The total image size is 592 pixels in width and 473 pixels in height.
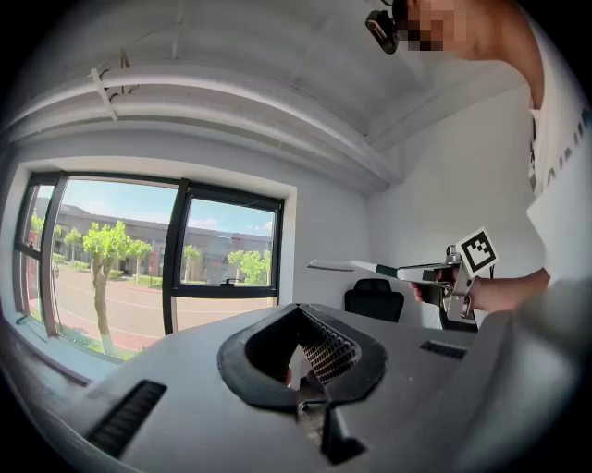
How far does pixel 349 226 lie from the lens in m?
1.45

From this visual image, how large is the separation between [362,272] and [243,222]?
1362mm

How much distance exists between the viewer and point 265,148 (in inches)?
40.09

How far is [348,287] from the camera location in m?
1.32

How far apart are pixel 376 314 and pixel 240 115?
1820 mm

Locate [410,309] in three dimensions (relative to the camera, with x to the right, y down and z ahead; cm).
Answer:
(109.3, 70.7, 102.7)

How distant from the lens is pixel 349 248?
1.41 meters

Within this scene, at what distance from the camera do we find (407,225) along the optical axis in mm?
1209

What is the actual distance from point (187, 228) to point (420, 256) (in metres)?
2.11

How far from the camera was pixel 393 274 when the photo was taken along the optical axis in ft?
0.87

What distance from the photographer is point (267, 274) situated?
1.31 metres

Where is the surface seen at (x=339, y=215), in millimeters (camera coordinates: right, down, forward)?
(455, -203, 1400)

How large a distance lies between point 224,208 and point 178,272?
678mm

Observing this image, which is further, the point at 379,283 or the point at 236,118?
the point at 379,283

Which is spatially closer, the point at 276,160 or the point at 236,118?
the point at 236,118

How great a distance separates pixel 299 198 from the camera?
117.3 centimetres

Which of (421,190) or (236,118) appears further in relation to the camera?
(421,190)
